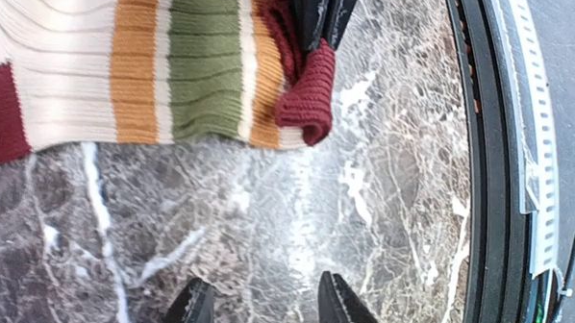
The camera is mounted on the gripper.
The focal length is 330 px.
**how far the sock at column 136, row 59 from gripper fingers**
4 in

